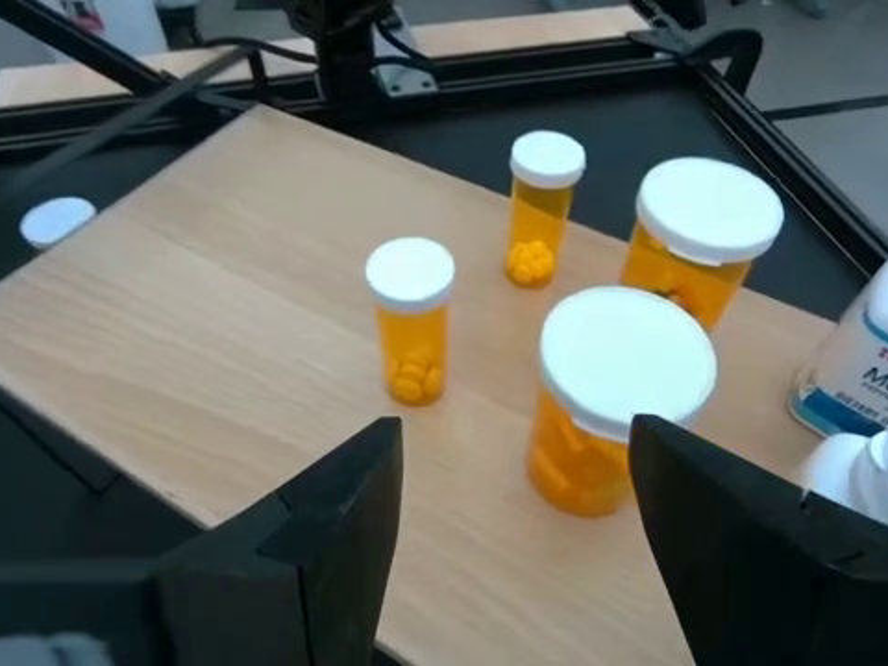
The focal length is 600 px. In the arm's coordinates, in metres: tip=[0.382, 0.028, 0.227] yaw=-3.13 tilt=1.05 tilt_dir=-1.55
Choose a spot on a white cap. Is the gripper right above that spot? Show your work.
White cap: pixel (629, 363)
Where the gripper would land: (495, 590)
Gap right in the picture ≈ 0.032 m
Gap up in the picture ≈ 0.036 m
Picture right, in the arm's axes = (cos(yaw), sin(yaw)) = (cos(-3.13), sin(-3.13)) = (-1.000, -0.012)
Picture up, in the arm's axes = (-sin(yaw), cos(yaw)) = (0.012, -1.000)
Move = gap right × picture right + gap up × picture up = 0.032 × (-1.000, -0.012) + 0.036 × (0.012, -1.000) = (-0.032, -0.036) m
Goal = tip + move = (0.382, 0.028) + (-0.032, -0.036) = (0.350, -0.008) m
Distance to move = √((-0.032)² + (-0.036)²) = 0.048 m
Lined up (within 0.02 m)? 0.048 ≥ 0.02, so no
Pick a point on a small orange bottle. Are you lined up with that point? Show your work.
Small orange bottle: pixel (411, 265)
Where the gripper would land: (495, 590)
Gap right in the picture ≈ -0.025 m
Gap up in the picture ≈ 0.075 m
Picture right, in the arm's axes = (cos(yaw), sin(yaw)) = (cos(-3.13), sin(-3.13)) = (-1.000, -0.012)
Picture up, in the arm's axes = (-sin(yaw), cos(yaw)) = (0.012, -1.000)
Move = gap right × picture right + gap up × picture up = -0.025 × (-1.000, -0.012) + 0.075 × (0.012, -1.000) = (0.026, -0.075) m
Goal = tip + move = (0.382, 0.028) + (0.026, -0.075) = (0.408, -0.047) m
Distance to move = √(0.026² + (-0.075)²) = 0.079 m
Lined up (within 0.02 m)? 0.079 ≥ 0.02, so no
